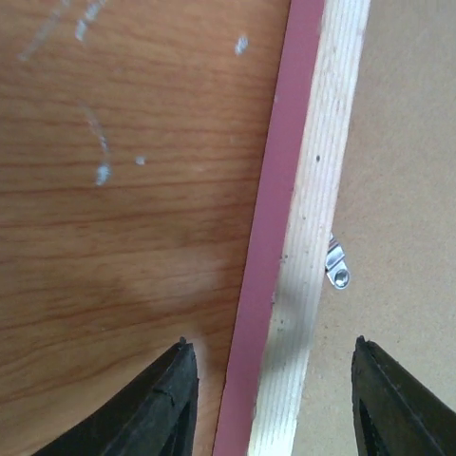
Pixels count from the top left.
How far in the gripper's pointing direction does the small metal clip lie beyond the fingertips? 1.6 in
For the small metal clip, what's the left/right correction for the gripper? 0.8 in right
